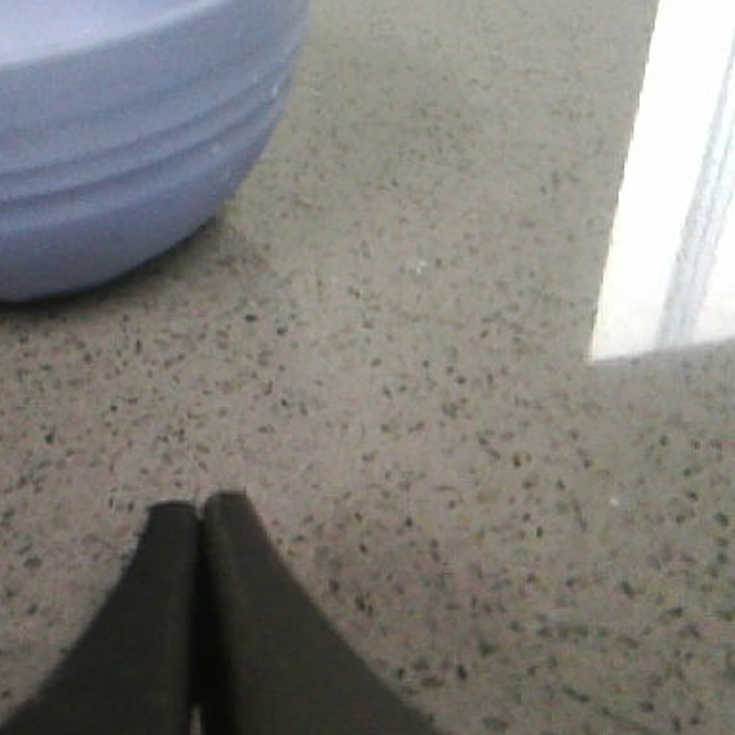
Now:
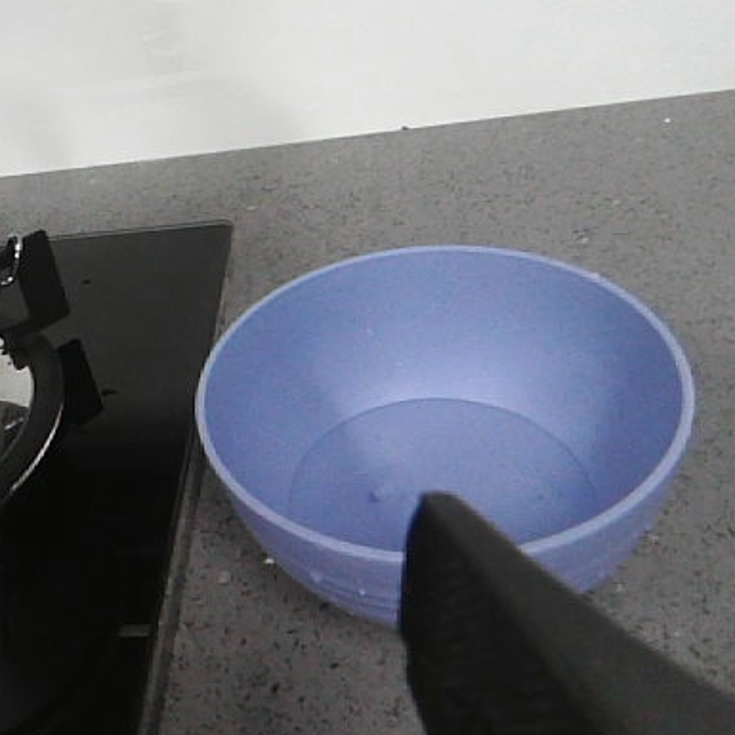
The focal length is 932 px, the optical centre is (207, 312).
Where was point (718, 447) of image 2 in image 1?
[379, 118]
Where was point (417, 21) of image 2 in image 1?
out of view
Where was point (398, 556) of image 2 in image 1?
out of view
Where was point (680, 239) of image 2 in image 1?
out of view
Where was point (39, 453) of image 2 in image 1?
out of view
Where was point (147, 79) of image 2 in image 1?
out of view
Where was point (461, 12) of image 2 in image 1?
out of view
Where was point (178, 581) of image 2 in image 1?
out of view
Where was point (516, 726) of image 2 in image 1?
on the gripper
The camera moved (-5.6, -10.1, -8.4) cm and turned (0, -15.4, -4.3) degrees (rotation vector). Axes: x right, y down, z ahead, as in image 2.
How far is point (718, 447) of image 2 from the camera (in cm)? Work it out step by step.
In image 1: (379, 118)
Lens distortion: small
Without the rotation = (379, 118) rotated by (0, 15.4, 4.3) degrees = (675, 124)
Disparity in y = 124 - 447 = -323 px
Pixels from centre = 124 - 312 = -188 px
Depth = (focal length × move down - pixels from centre × move ahead) / disparity = (932 × (-10.1) - (-188) × (-8.4)) / (-323) = (-9413.2 - 1579.2) / (-323) = -10992.4 / (-323) = 34.0 cm
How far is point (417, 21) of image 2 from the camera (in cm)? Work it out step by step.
In image 1: out of view, so can't triangulate
Depth ≈ 56.5 cm
